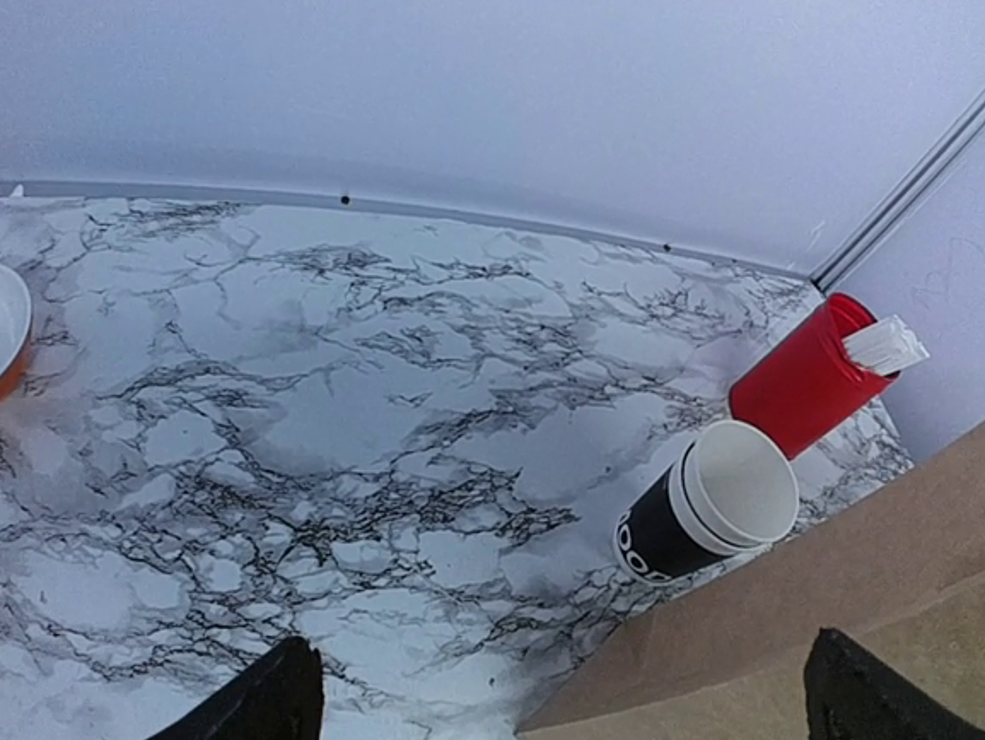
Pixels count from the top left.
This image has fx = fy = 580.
the black paper cup distance from fingertips: 273 millimetres
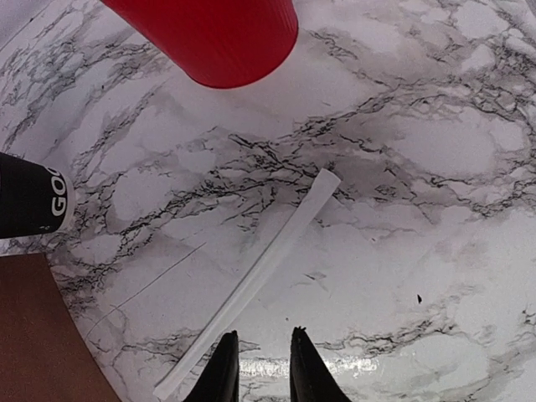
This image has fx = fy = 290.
the red cup seen at x=228, y=43 distance from fingertips: 162 millimetres
